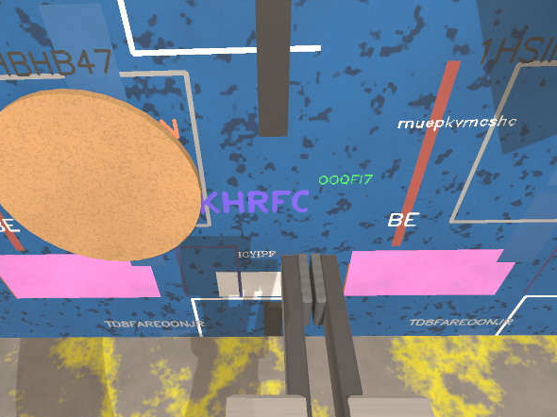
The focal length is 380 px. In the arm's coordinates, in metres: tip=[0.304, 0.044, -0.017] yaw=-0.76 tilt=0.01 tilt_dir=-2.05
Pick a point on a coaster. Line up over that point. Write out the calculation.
Coaster: at (92, 175)
Spot straight below the gripper: (292, 129)
Offset right in the image ≈ -0.082 m
Offset up in the image ≈ -0.016 m
Image right, in the arm's axes = (cos(yaw), sin(yaw)) = (cos(-0.76), sin(-0.76)) = (0.725, -0.689)
Image up, in the arm's axes = (-sin(yaw), cos(yaw)) = (0.689, 0.725)
Move = offset right × image right + offset up × image up = -0.082 × (0.725, -0.689) + (-0.016) × (0.689, 0.725) = (-0.070, 0.045) m
Target = tip + move = (0.304, 0.044) + (-0.070, 0.045) = (0.234, 0.089) m
Length of the move = √((-0.070)² + 0.045²) = 0.083 m
Already lined up (within 0.02 m)? 0.083 ≥ 0.02, so no
